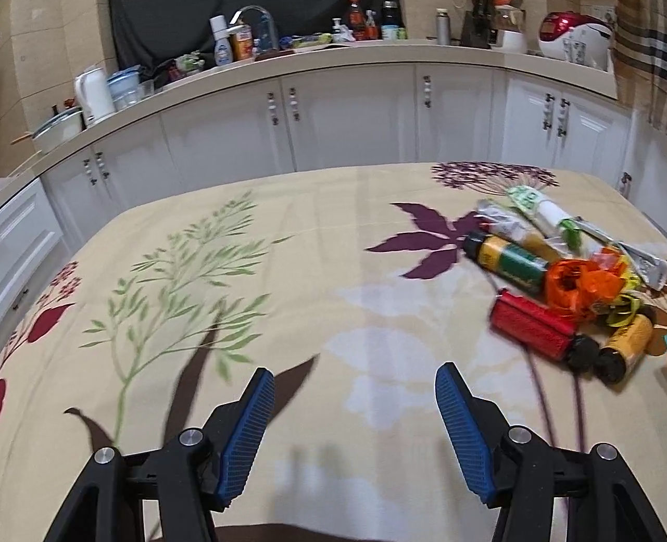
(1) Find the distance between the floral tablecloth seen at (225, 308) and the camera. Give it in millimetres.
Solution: 221
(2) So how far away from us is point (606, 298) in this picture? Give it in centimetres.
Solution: 13.8
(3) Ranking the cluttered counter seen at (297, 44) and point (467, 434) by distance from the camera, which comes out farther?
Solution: cluttered counter seen at (297, 44)
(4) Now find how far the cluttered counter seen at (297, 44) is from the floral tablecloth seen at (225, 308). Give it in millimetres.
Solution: 1504
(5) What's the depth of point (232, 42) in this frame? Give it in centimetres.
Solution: 121.7
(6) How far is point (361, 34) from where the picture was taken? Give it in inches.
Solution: 49.2
